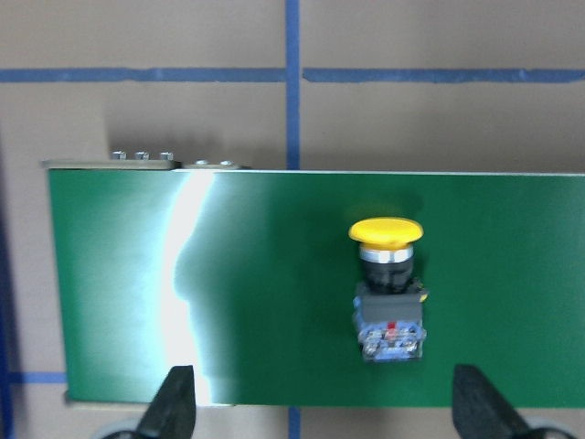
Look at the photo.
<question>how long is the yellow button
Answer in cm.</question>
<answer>4.2</answer>
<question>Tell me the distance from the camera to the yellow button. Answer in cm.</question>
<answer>24.2</answer>
